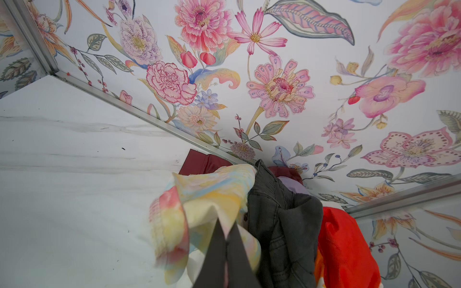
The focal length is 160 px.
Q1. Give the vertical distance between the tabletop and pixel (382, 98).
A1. 36.8 centimeters.

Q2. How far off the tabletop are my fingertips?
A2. 37.6 centimeters.

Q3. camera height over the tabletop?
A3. 47.7 centimeters.

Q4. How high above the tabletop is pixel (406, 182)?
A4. 21.7 centimeters.

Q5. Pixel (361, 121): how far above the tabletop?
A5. 30.8 centimeters.

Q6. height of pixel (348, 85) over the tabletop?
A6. 36.0 centimeters.

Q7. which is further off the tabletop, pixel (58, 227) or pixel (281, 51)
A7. Pixel (281, 51).

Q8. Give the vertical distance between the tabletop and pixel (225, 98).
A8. 19.6 centimeters.

